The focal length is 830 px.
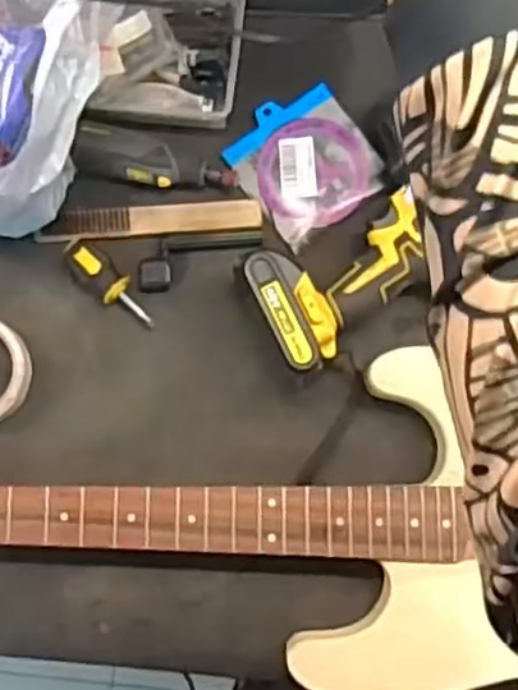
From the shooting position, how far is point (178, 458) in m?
0.708

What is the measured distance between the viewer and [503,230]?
351mm

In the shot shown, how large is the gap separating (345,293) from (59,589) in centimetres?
34.3

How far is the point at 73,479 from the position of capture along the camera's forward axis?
70.9cm

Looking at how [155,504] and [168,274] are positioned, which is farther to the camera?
[168,274]

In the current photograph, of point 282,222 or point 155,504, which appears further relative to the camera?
point 282,222

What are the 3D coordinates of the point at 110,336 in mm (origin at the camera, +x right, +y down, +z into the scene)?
(-129, -7, 718)

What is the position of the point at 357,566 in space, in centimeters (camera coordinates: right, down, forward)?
(7.9, 18.0, 68.4)

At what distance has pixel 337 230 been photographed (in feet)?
2.411

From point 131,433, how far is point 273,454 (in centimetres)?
12.3

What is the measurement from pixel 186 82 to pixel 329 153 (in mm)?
141

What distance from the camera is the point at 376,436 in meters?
0.718

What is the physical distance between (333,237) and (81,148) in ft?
0.762

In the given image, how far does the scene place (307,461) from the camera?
2.337 ft

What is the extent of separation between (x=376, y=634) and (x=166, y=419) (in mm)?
240

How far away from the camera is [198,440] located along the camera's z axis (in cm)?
71.0

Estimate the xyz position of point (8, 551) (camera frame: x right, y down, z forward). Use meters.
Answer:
(-0.205, 0.169, 0.672)

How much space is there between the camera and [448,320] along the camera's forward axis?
0.383m

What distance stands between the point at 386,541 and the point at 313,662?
0.361ft

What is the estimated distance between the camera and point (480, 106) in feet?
1.149
